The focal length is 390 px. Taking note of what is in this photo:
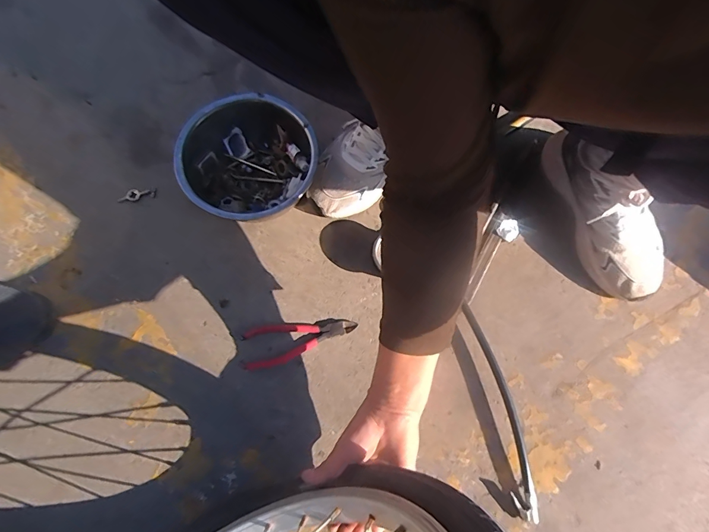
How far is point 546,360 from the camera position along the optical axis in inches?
20.66

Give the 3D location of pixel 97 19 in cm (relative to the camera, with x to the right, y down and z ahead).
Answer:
(-48.1, -46.2, 73.2)

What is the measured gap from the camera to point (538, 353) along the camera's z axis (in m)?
0.53

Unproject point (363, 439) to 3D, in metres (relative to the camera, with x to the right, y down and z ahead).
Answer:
(0.009, 0.179, 0.402)

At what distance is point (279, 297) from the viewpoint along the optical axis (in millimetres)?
546

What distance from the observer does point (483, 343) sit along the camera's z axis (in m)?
0.53

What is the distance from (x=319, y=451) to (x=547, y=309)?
362mm

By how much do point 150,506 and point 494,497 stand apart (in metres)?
0.41

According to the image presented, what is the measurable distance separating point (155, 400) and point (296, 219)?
30.5cm

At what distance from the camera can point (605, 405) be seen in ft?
1.65

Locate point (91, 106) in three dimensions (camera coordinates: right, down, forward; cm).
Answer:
(-43.1, -26.1, 64.1)

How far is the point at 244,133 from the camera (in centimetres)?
57.7

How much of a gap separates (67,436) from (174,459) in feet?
0.45

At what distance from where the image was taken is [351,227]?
0.58 meters

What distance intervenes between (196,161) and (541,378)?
0.56m

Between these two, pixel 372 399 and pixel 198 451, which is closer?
pixel 372 399

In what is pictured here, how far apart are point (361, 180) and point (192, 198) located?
22.5 cm

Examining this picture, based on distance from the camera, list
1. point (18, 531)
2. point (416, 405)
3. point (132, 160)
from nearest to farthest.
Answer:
point (416, 405)
point (18, 531)
point (132, 160)

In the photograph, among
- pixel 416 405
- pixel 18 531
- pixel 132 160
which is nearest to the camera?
pixel 416 405

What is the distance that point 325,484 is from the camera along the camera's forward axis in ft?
1.33

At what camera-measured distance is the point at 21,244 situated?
1.823 feet

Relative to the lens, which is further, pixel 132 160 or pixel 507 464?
pixel 132 160

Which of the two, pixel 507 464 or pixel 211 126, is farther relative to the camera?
pixel 211 126
